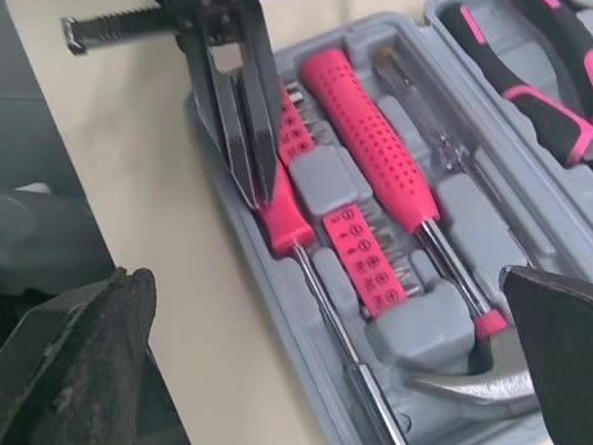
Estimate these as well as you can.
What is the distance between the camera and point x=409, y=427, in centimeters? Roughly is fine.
18cm
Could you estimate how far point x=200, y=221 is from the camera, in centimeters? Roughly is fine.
23cm
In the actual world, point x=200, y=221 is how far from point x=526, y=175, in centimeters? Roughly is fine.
14cm
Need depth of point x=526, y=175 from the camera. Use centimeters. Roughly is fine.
21cm
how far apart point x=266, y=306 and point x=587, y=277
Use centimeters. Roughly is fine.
12cm
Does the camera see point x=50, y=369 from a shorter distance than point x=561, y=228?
yes
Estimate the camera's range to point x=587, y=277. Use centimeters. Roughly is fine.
19cm
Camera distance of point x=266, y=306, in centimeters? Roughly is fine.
21cm
